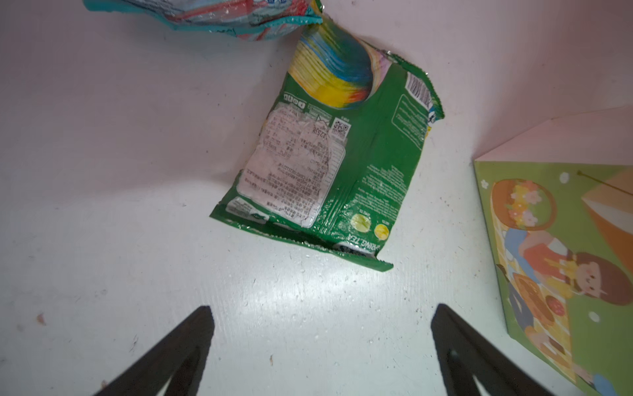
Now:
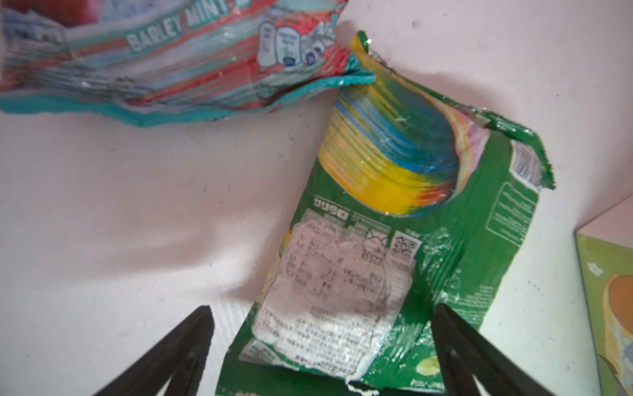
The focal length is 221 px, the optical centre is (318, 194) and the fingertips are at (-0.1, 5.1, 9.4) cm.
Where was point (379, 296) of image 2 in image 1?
[324, 159]
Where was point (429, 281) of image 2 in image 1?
[356, 152]
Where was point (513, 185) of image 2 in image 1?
[408, 98]
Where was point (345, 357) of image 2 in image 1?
[300, 205]
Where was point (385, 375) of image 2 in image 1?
[329, 223]
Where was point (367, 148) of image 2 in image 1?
[318, 63]
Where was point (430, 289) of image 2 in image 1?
[357, 157]
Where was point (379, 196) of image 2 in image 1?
[325, 95]
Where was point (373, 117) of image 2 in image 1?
[321, 44]
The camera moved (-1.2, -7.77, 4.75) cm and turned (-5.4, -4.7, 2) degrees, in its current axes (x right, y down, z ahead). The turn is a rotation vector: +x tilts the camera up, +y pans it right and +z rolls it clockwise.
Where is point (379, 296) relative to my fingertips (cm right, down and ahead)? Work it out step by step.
Match in image 1: (324, 159)
Lens distortion: small
With the camera's turn undone = (324, 159) rotated by (5.4, 4.7, -2) degrees = (341, 136)
Shift in y = 136 - 296 = -160 px
Pixels from centre = 136 - 194 = -58 px
Depth = (focal length * move down - pixels from centre * move ahead) / shift = (221 * (-7.77) - (-58) * 4.75) / (-160) = (-1717.17 - (-275.5)) / (-160) = -1441.67 / (-160) = 9.0 cm
Right of the camera: about 2.5 cm
Down from the camera: about 3.9 cm
From the fingertips = (right, down, depth) - fingertips = (2.5, 3.9, 9.0) - (-0.1, 5.1, 9.4) = (2.6, -1.2, -0.4) cm
Between the fingers? maybe
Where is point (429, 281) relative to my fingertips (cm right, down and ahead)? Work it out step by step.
Match in image 1: (356, 152)
Lens distortion: small
With the camera's turn undone = (356, 152) rotated by (5.4, 4.7, -2) degrees = (374, 127)
Shift in y = 127 - 281 = -154 px
Pixels from centre = 127 - 194 = -67 px
Depth = (focal length * move down - pixels from centre * move ahead) / shift = (221 * (-7.77) - (-67) * 4.75) / (-154) = (-1717.17 - (-318.25)) / (-154) = -1398.92 / (-154) = 9.1 cm
Right of the camera: about 4.5 cm
Down from the camera: about 3.4 cm
From the fingertips = (right, down, depth) - fingertips = (4.5, 3.4, 9.1) - (-0.1, 5.1, 9.4) = (4.6, -1.7, -0.3) cm
Between the fingers? maybe
